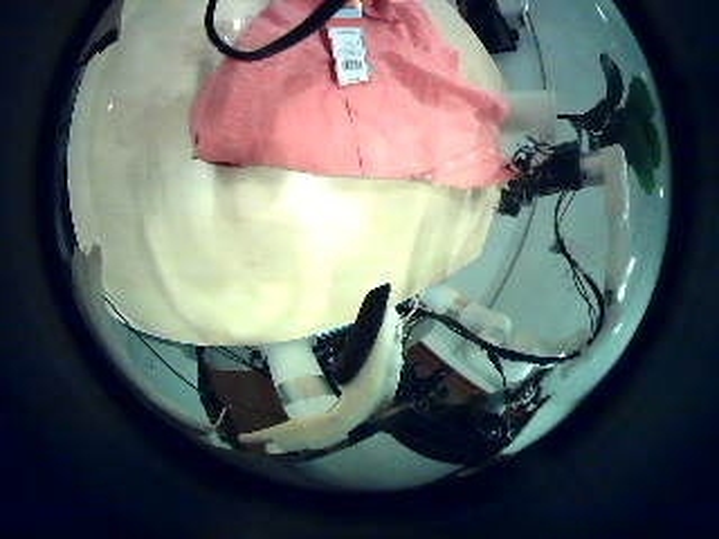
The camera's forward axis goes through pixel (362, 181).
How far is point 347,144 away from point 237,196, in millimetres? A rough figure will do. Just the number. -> 127
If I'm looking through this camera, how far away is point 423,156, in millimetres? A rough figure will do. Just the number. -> 248
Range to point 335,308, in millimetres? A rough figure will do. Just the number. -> 256
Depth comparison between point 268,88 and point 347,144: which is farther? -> point 347,144
